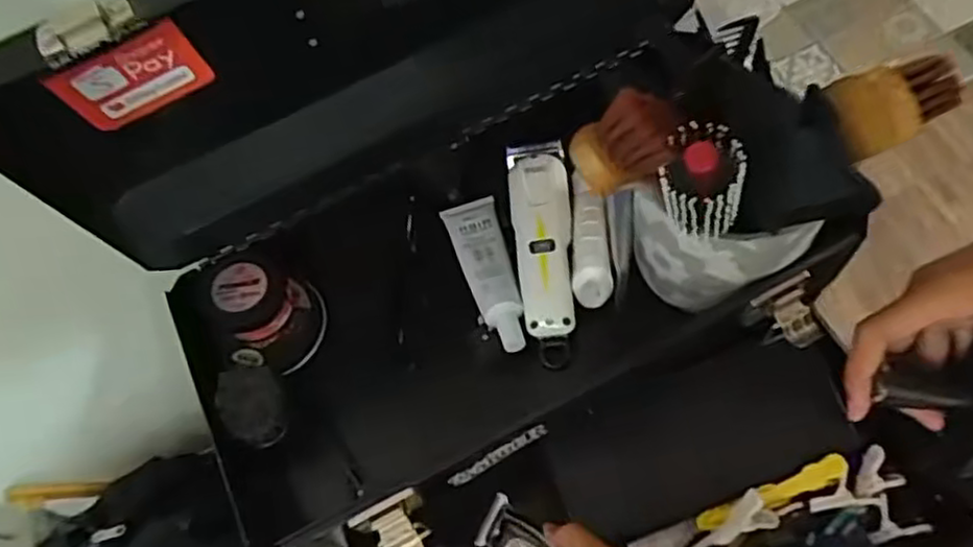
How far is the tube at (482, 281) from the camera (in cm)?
54.9
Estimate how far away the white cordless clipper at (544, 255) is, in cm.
54.6
